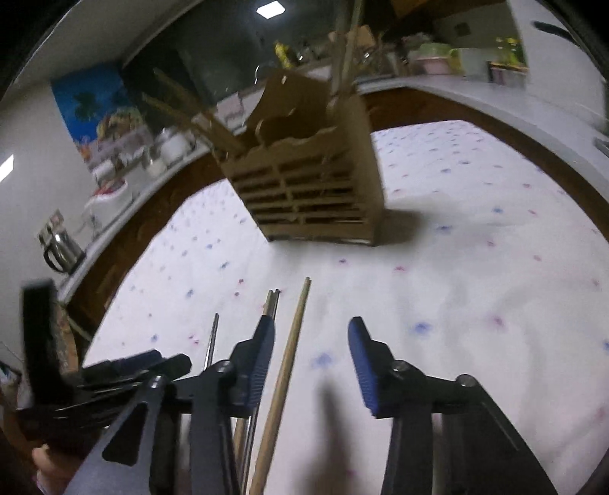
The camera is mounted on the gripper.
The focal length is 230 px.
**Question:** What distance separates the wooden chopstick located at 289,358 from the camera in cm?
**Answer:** 16.7 cm

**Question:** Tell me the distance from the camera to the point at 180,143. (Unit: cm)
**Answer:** 145.3 cm

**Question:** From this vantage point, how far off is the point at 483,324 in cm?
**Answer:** 12.5 cm

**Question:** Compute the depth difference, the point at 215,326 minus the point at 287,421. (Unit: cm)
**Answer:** 8.6 cm

